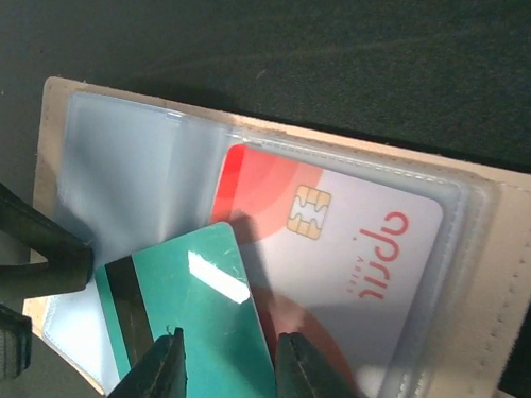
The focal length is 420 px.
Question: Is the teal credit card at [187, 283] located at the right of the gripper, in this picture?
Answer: No

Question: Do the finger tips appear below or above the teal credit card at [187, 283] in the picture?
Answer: Below

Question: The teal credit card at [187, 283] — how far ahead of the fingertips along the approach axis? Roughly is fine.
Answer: 0.02 m

